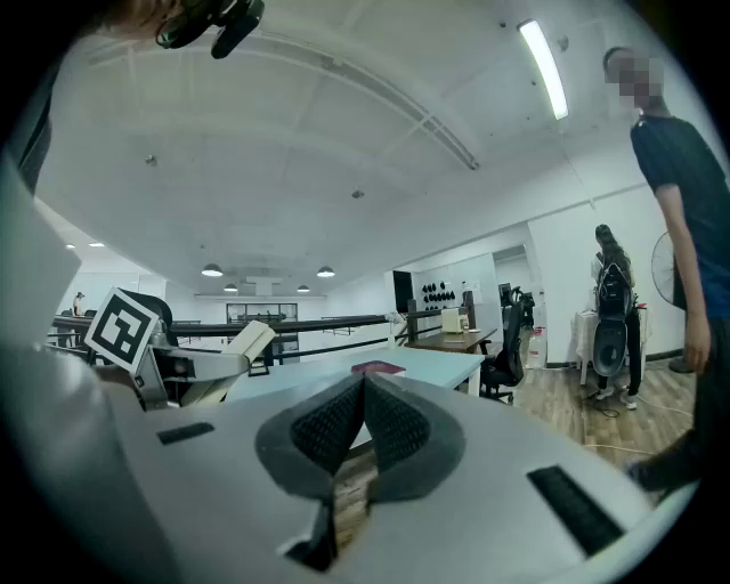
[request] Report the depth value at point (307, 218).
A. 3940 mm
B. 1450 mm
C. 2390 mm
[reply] A
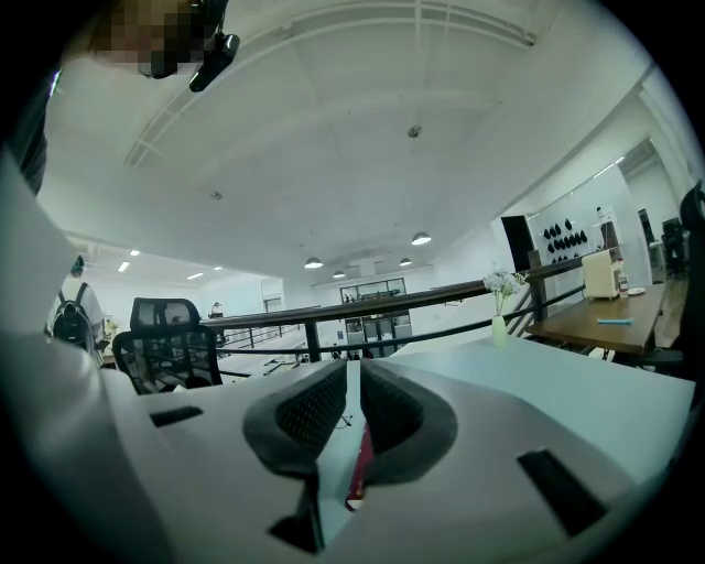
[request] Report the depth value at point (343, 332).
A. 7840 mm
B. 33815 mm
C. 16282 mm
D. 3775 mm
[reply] A
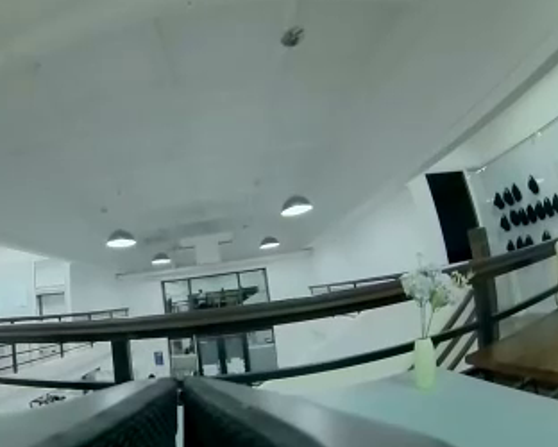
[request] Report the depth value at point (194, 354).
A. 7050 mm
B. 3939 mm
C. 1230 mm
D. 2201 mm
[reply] A
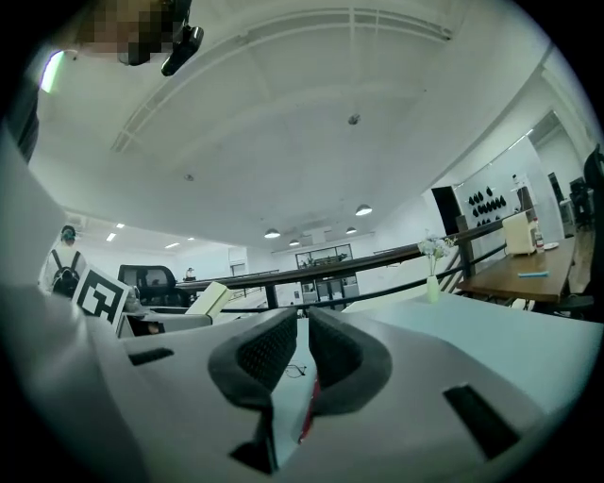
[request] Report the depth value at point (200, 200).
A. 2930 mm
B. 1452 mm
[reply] A
